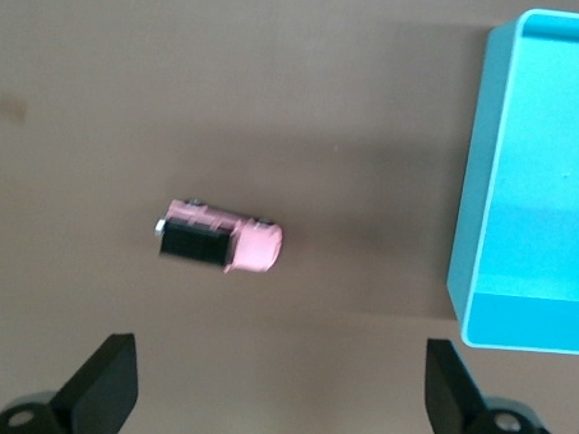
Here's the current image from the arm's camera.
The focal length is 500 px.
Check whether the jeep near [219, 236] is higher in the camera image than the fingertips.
Yes.
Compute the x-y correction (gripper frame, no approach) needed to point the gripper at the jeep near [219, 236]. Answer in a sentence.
The alignment correction needed for the jeep near [219, 236] in the gripper's frame is 8.2 centimeters left and 4.1 centimeters down.
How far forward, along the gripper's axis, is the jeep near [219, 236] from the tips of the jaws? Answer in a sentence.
The jeep near [219, 236] lies ahead of the gripper tips, along the gripper axis, by 31.5 centimeters.
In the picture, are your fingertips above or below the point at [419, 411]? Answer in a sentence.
The fingertips appear above the point at [419, 411] in the picture.
